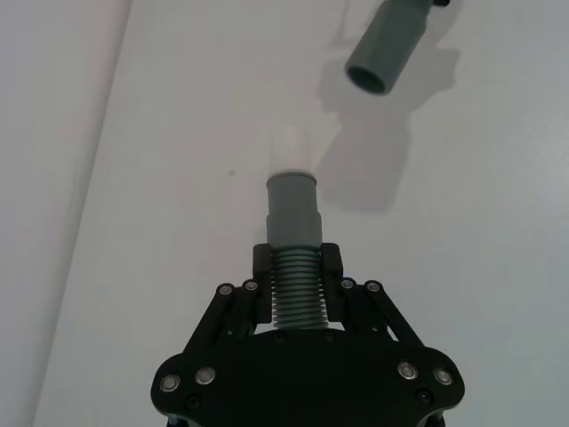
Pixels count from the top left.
<question>Checking: how far is the point at column 514, row 51 from my camera right now in cm? Leave out the unit.</question>
<answer>27.9</answer>
<question>Which sits closer to the camera, the point at column 239, row 301 or the point at column 453, row 286, in this frame?</question>
<answer>point at column 239, row 301</answer>
<question>I want to know how far the point at column 209, row 342 is from the camera. I need it in cm. Leave out the unit.</question>
<answer>11.8</answer>
